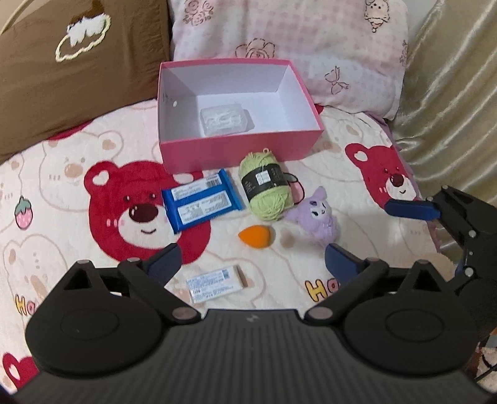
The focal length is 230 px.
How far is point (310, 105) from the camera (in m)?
0.42
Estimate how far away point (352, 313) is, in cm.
5.5
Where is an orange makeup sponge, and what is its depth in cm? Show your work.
Location: (256, 236)
Edge pixels: (239, 236), (270, 236)
Span in pixels = 270 − 239 = 31 px
Real span ≈ 5.4 cm
Distance from the camera = focal length × real span ÷ span in pixels = 230 × 5.4 ÷ 31 = 40.1 cm
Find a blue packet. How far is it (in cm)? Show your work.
Location: (190, 204)
Edge pixels: (166, 213), (233, 188)
Span in pixels = √((233 − 166)² + (213 − 188)²) = 72 px
Real span ≈ 12.8 cm
Distance from the camera = focal length × real span ÷ span in pixels = 230 × 12.8 ÷ 72 = 40.9 cm
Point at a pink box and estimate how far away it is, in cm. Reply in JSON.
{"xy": [270, 90], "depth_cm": 54.6}
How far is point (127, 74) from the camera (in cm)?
39.3
